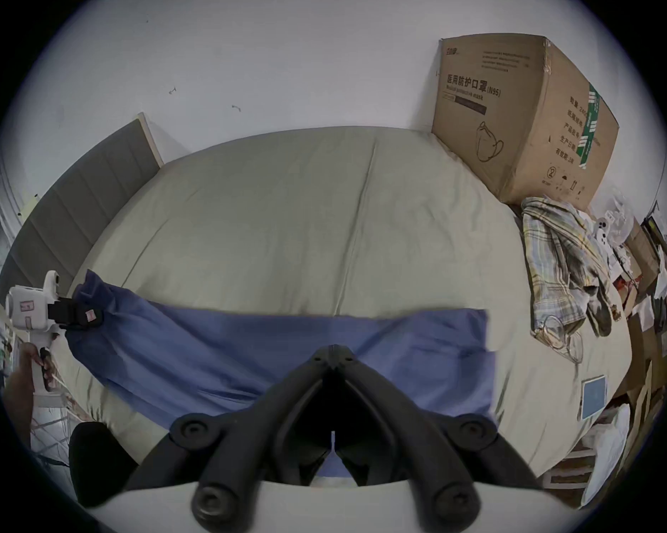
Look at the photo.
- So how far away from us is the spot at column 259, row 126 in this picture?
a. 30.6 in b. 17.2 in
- a. 30.6 in
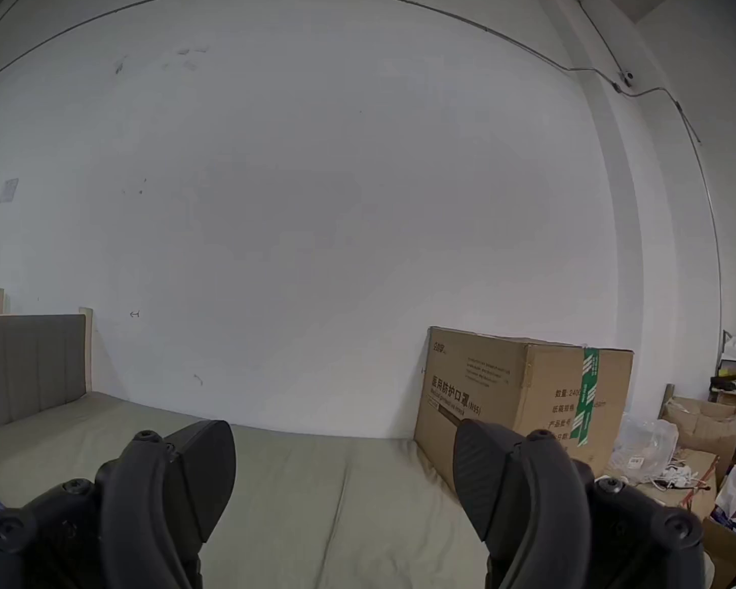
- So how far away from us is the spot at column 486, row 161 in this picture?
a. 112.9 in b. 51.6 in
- b. 51.6 in
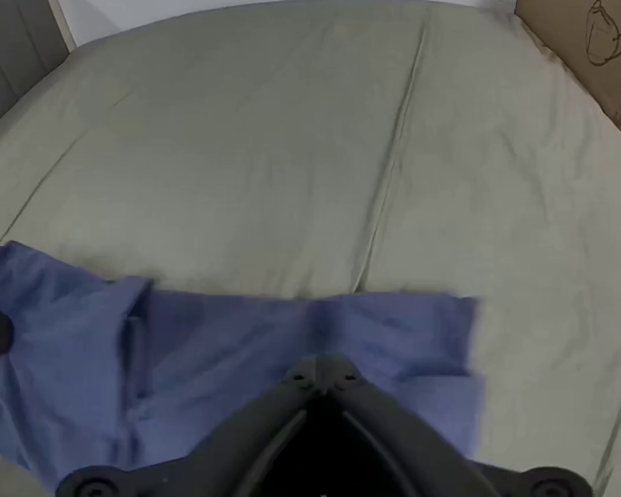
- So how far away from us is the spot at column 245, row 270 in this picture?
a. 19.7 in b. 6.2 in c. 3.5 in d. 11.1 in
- d. 11.1 in
